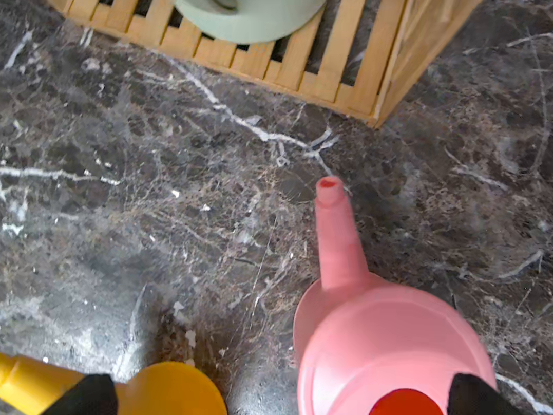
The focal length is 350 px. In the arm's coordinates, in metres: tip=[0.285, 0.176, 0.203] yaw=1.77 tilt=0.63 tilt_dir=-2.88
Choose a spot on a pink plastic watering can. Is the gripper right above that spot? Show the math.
Pink plastic watering can: at (385, 343)
Going straight down, the gripper lands at: (289, 297)
Gap right in the picture ~ 0.048 m
Gap up in the picture ~ -0.006 m
Picture right, in the arm's axes = (cos(yaw), sin(yaw)) = (cos(1.77), sin(1.77)) = (-0.198, 0.980)
Picture up, in the arm's axes = (-sin(yaw), cos(yaw)) = (-0.980, -0.198)
Move = gap right * picture right + gap up * picture up = 0.048 * (-0.198, 0.980) + (-0.006) * (-0.980, -0.198) = (-0.004, 0.048) m
New position = tip + move = (0.285, 0.176) + (-0.004, 0.048) = (0.281, 0.224) m
Length of the move = sqrt((-0.004)**2 + 0.048**2) = 0.048 m
Lined up (within 0.02 m)? 0.048 >= 0.02, so no
